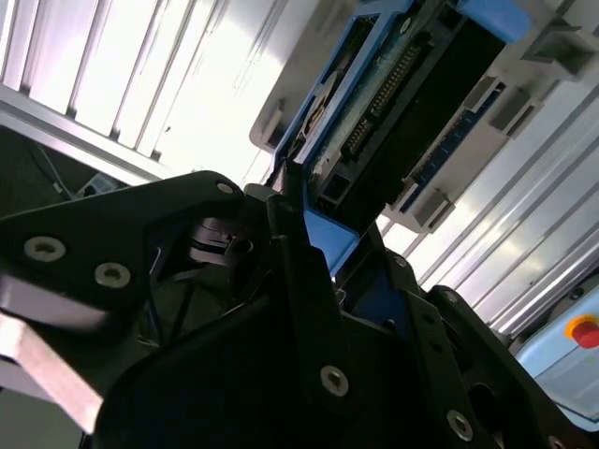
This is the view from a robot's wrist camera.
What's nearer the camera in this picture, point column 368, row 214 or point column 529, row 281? The nearer one is point column 368, row 214.
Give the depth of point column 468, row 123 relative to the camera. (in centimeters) It's roughly 32cm from the lens.
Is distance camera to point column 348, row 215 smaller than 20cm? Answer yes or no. Yes.
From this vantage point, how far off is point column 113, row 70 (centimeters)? The camera is 32cm from point column 113, row 70.
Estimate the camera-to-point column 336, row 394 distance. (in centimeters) It's 6cm away.
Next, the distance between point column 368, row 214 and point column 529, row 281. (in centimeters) ~40cm
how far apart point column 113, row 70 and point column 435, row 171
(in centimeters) It's about 29cm.
